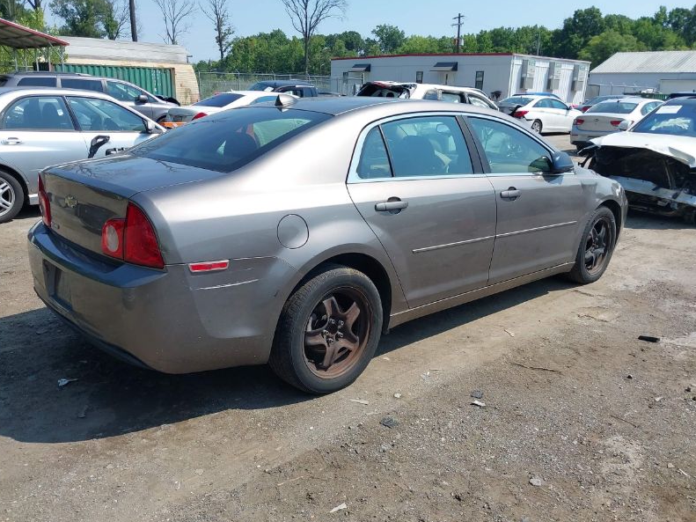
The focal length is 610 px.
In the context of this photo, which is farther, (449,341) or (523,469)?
(449,341)

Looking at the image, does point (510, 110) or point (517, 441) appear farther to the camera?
point (510, 110)

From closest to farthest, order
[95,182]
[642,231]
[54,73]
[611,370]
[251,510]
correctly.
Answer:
[251,510]
[95,182]
[611,370]
[642,231]
[54,73]

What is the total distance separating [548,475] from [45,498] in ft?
7.65

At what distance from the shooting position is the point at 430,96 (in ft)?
41.9

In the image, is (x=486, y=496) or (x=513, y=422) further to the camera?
(x=513, y=422)

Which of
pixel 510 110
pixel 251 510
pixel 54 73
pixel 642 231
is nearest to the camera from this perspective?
pixel 251 510

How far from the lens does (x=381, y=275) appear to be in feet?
12.4

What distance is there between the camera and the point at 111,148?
8.02 meters

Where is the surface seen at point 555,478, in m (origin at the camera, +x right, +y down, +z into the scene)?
(1.00, 1.05, 2.93)

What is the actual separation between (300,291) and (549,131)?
21640 millimetres

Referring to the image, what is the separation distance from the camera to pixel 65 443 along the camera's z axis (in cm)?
306

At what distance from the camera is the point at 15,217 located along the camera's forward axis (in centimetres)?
783

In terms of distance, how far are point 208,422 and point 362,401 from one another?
896mm

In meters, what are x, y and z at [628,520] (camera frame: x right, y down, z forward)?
(1.24, 1.15, 2.67)

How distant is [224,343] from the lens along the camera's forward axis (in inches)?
123

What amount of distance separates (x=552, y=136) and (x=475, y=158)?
21.1m

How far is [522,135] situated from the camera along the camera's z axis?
15.9 ft

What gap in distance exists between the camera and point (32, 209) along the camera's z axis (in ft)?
27.4

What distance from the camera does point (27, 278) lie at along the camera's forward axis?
5481 mm

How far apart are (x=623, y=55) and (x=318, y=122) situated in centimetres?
8031

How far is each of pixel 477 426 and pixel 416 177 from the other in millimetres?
1593

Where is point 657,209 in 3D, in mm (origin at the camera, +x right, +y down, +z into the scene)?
(4375, -720, 8605)
